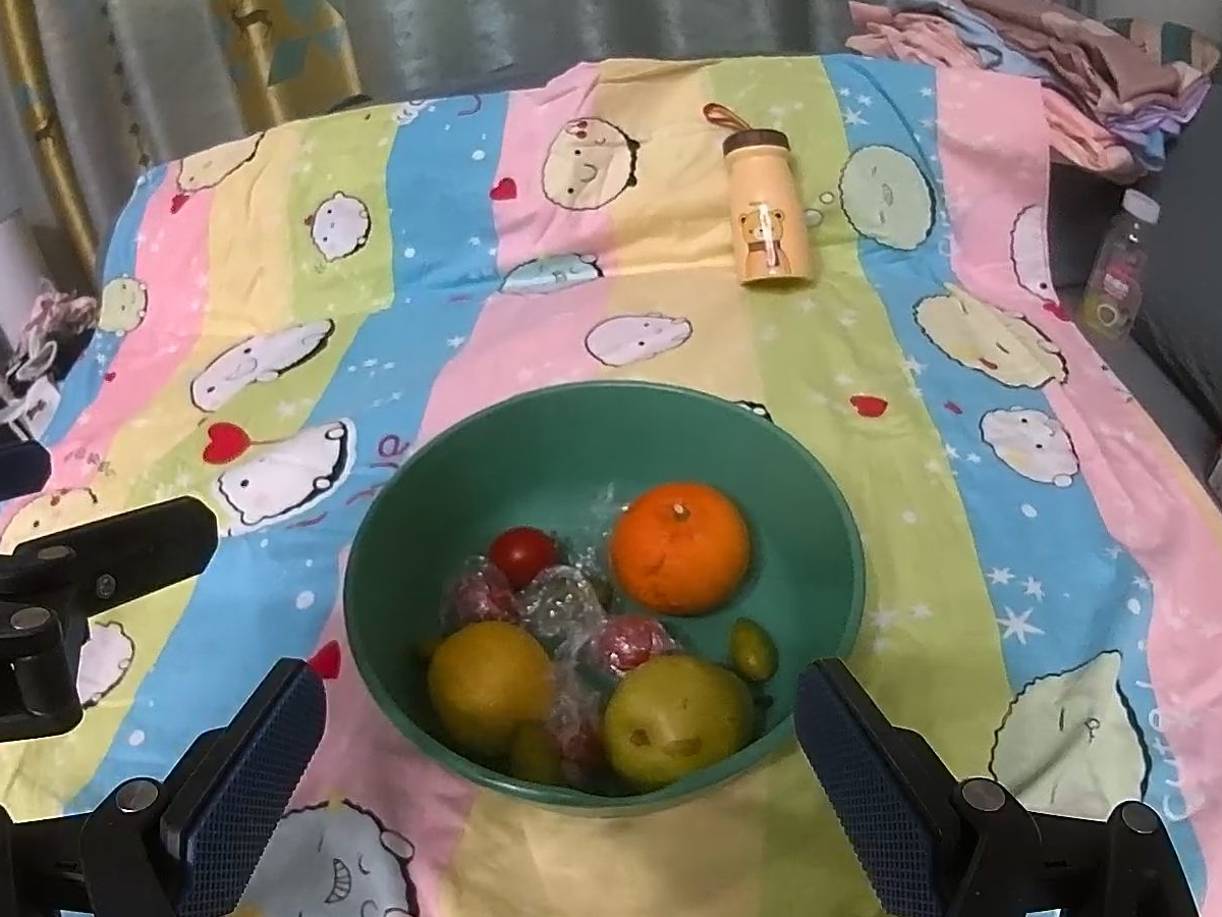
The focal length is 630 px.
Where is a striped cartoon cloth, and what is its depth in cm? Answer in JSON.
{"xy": [955, 425], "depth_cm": 37.6}
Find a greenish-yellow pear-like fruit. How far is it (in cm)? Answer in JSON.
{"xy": [675, 720], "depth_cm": 21.1}
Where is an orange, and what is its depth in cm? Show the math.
Position in the image: (677, 547)
Edges: (608, 549), (753, 549)
Span in pixels = 753 - 608 = 145 px
Real span ~ 6.7 cm
Depth = focal length * real span / span in pixels = 630 * 6.7 / 145 = 29.1 cm
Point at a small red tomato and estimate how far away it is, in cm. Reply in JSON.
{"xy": [524, 554], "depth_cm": 31.3}
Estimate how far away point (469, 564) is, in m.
0.315
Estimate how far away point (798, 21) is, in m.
0.792
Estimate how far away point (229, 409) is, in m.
0.493
